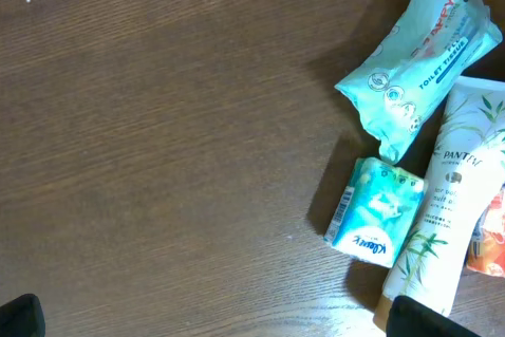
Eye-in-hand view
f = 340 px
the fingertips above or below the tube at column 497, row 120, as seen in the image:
Below.
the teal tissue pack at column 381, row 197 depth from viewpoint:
260 mm.
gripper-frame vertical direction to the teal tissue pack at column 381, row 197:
Down.
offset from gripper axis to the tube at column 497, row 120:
Right by 205 mm, up by 14 mm.
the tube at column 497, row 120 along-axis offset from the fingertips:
173 mm.
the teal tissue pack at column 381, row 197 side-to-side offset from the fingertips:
Right by 129 mm.
